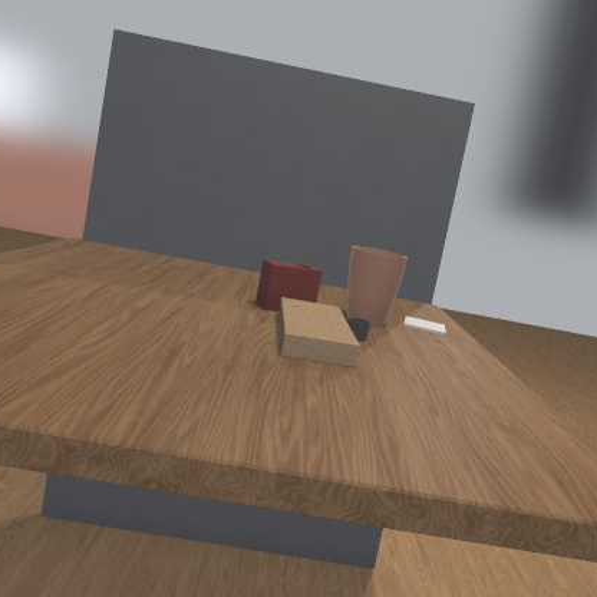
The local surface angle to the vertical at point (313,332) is 88°.
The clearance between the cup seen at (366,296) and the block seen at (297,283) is 4.5 cm.
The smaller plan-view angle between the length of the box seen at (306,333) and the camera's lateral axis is 87°.
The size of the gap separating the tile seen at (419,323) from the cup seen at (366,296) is 3.5 cm.
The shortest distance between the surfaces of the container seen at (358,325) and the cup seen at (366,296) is 7.6 cm.
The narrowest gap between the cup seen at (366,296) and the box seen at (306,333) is 4.5 cm.
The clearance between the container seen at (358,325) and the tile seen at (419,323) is 15.2 cm.
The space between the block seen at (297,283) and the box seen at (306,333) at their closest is 2.0 cm.
